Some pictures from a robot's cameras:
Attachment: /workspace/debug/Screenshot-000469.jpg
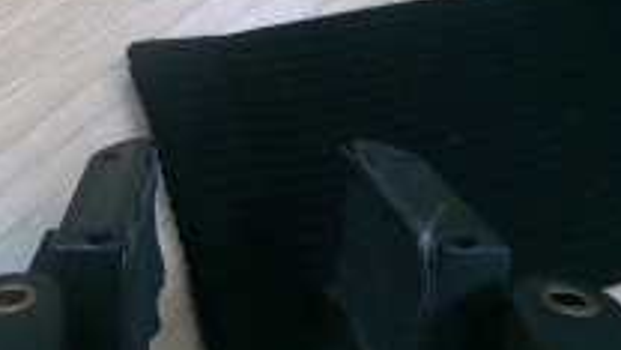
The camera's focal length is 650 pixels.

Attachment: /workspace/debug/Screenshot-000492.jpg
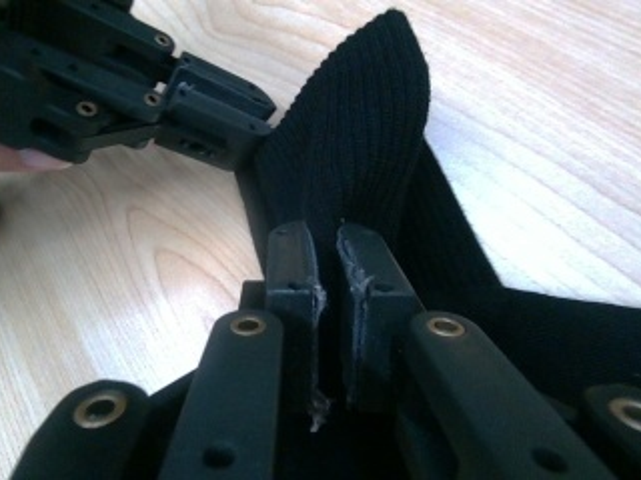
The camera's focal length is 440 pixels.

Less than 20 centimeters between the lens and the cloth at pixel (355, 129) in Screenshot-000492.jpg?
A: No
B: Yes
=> B
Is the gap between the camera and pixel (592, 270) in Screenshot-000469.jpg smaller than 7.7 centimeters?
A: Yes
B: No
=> B
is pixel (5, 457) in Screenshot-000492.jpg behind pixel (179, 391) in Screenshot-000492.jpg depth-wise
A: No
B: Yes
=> B
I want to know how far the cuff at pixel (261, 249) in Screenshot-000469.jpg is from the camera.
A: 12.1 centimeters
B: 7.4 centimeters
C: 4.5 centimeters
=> A
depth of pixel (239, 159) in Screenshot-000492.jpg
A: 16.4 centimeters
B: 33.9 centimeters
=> A
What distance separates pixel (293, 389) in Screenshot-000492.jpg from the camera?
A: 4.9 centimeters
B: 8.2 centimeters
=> B
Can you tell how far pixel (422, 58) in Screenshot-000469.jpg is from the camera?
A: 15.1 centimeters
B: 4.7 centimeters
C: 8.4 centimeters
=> A
